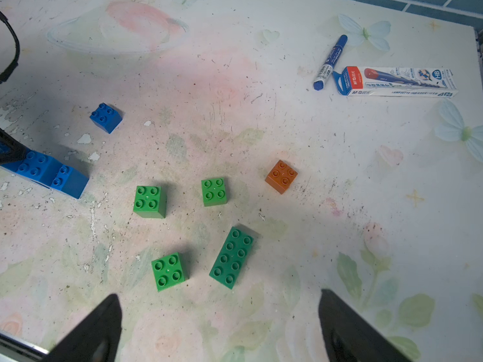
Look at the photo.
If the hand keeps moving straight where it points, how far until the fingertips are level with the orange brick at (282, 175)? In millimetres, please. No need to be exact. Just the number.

209

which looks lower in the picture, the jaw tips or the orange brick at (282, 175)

the jaw tips

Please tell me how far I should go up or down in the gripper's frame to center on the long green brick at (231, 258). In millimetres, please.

117 down

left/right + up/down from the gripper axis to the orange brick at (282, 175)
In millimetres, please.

92 to the right, then 48 down

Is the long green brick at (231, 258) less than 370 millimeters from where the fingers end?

yes

